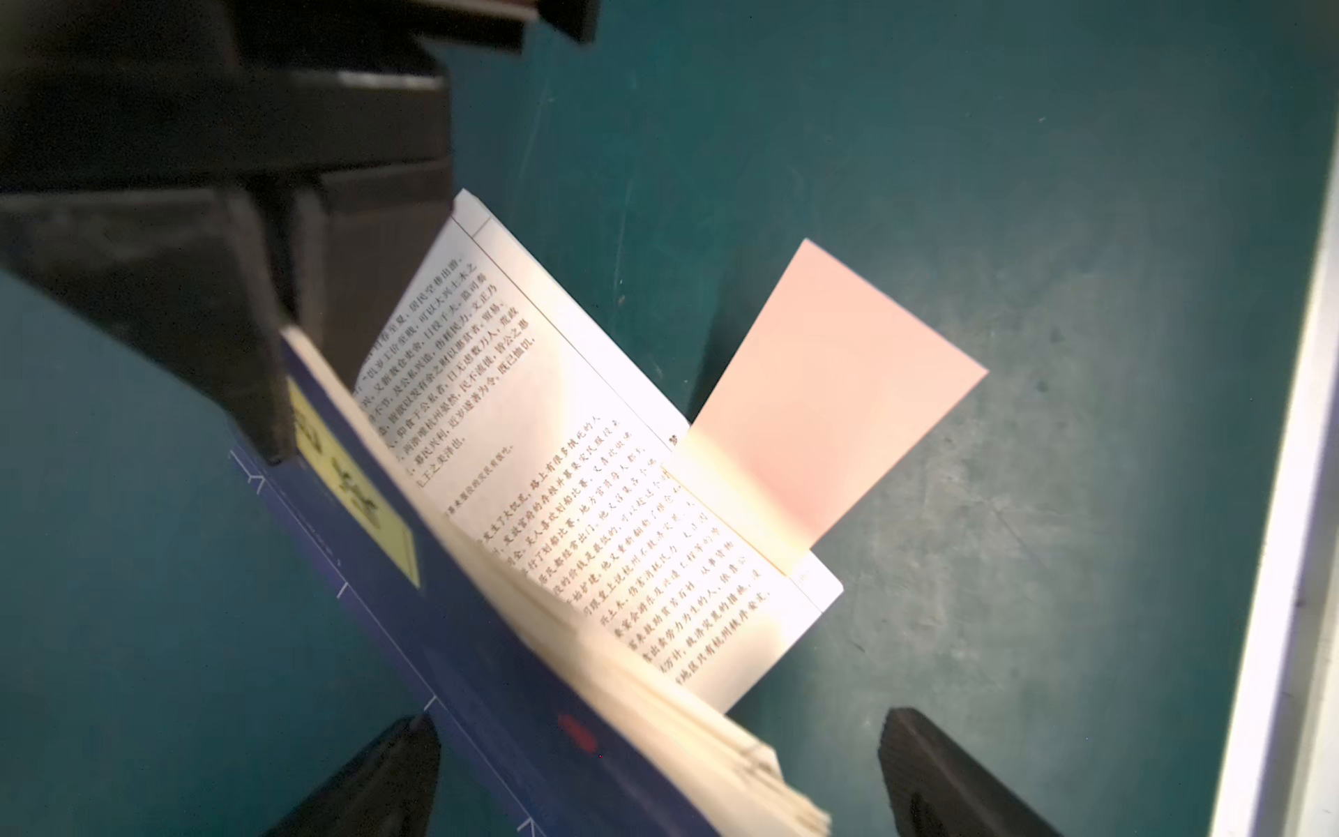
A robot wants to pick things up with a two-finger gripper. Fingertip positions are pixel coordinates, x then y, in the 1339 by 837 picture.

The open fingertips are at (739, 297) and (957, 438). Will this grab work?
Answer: Yes

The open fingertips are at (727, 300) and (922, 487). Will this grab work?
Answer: Yes

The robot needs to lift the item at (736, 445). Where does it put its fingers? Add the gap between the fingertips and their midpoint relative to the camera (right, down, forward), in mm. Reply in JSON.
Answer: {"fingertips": [[712, 326], [918, 488]], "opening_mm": 77, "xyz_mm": [45, -7, 144]}

